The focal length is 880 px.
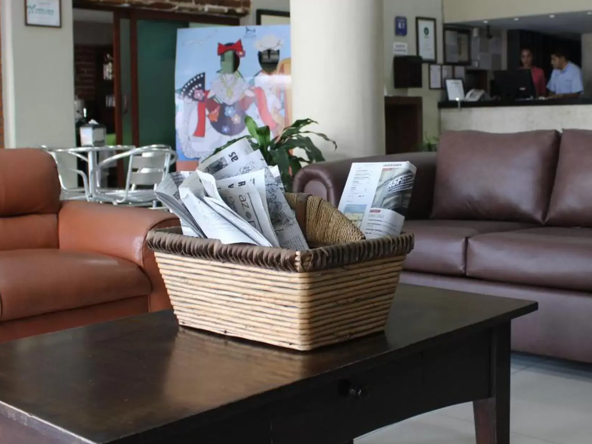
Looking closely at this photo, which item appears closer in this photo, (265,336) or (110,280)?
(265,336)

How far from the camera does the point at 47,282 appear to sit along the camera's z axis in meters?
3.24

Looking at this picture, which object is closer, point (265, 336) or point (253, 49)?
point (265, 336)

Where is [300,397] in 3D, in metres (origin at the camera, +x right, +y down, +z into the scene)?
(0.01, 0.34, 1.70)

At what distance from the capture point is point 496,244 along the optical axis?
3558 mm

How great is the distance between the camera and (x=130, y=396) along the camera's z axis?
1.54 meters

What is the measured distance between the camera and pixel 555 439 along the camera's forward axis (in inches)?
108

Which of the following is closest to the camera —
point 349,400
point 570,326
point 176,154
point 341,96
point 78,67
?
point 349,400

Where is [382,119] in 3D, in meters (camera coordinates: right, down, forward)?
(0.60, -0.71, 6.05)

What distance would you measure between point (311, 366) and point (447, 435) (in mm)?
1291

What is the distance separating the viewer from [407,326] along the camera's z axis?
6.50 ft

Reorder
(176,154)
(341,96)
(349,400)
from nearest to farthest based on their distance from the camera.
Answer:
(349,400), (341,96), (176,154)

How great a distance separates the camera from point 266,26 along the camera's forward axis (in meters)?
8.19

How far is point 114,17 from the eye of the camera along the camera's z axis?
8.34 metres

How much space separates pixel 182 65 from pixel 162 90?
49 cm

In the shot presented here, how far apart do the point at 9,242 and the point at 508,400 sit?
92.9 inches

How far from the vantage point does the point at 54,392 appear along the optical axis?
1587 mm

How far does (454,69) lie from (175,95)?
4.63 m

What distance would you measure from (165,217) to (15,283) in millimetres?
666

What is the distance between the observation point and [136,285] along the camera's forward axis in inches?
137

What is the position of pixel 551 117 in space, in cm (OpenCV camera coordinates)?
(296, -121, 995)

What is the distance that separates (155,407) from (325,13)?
4636 millimetres

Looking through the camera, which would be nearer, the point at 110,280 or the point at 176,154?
the point at 110,280
